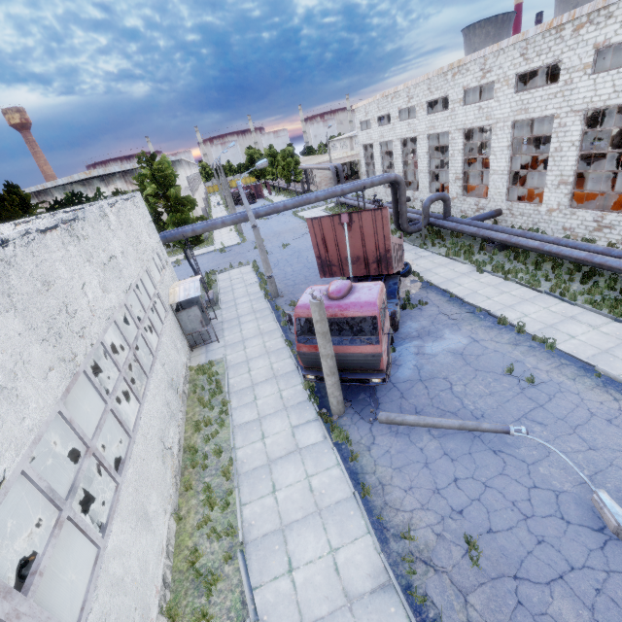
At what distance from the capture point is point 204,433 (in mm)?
11312

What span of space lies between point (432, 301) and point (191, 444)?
12736 mm

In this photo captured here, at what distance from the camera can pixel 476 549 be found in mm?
6641

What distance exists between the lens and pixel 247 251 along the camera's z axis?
3250 cm

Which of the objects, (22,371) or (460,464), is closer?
(22,371)

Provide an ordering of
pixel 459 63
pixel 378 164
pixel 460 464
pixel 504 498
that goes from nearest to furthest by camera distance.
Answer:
pixel 504 498, pixel 460 464, pixel 459 63, pixel 378 164

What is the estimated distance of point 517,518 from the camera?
708 cm

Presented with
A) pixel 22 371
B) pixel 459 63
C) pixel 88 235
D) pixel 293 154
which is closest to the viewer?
pixel 22 371

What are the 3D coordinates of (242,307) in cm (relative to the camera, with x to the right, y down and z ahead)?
(-448, -22, 2033)

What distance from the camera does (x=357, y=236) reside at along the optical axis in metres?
11.9

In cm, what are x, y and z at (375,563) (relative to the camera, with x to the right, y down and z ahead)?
(142, 554, 683)

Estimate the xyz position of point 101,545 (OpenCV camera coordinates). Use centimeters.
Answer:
(-378, 424, 561)

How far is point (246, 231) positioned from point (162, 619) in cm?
3906

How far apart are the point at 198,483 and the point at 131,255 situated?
8796 mm

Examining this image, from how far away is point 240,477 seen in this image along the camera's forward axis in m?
9.45

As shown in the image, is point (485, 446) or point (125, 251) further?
point (125, 251)

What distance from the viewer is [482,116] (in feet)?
72.9

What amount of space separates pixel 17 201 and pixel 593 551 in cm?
3049

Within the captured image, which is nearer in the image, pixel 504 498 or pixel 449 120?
pixel 504 498

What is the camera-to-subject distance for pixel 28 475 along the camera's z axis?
4.62 metres

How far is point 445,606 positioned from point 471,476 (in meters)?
2.95

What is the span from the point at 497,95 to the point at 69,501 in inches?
1126

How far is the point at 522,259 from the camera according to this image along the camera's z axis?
1759 cm
